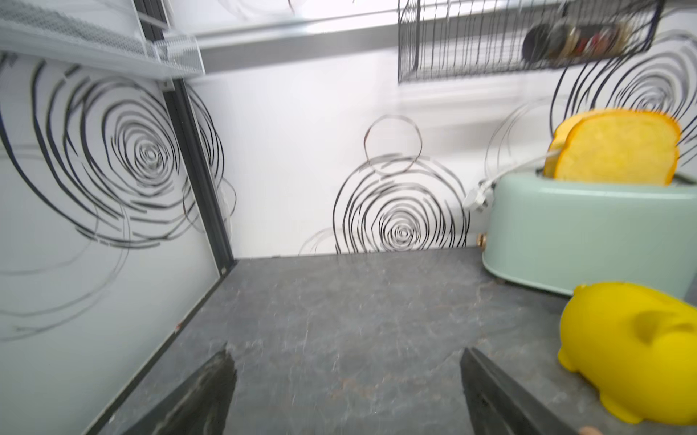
Would the gripper still be short of the yellow pig located at <634, 350> after advancing 20 centimetres in the direction it points? (yes/no) no
does the gripper need to shift right to line up with the yellow pig located at <634, 350>
(yes/no) yes
